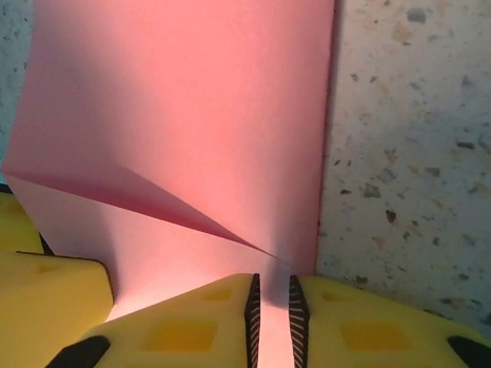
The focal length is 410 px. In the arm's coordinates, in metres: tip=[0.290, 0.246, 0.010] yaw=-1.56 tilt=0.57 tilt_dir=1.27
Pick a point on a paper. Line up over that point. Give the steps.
Paper: at (169, 133)
Spot straight below the gripper: (279, 289)
Offset right in the image ≈ -0.030 m
Offset up in the image ≈ 0.033 m
Image right, in the arm's axes = (cos(yaw), sin(yaw)) = (cos(-1.56), sin(-1.56)) = (0.011, -1.000)
Image up, in the arm's axes = (-sin(yaw), cos(yaw)) = (1.000, 0.011)
Move = offset right × image right + offset up × image up = -0.030 × (0.011, -1.000) + 0.033 × (1.000, 0.011) = (0.033, 0.030) m
Target = tip + move = (0.290, 0.246) + (0.033, 0.030) = (0.323, 0.276) m
Distance to move = √(0.033² + 0.030²) = 0.045 m
Lined up before moving (within 0.02 m)? 0.045 ≥ 0.02, so no
